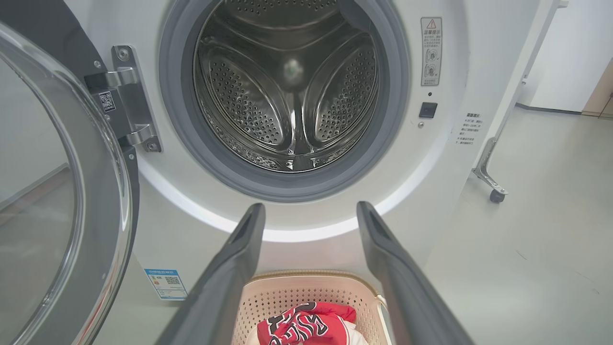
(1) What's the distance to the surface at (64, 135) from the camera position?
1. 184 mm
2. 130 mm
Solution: 1
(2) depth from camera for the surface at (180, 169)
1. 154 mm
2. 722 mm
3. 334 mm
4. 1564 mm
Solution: 3
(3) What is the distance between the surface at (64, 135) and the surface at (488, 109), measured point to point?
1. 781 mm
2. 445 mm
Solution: 2
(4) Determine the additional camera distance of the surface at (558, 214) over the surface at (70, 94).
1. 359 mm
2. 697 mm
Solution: 2
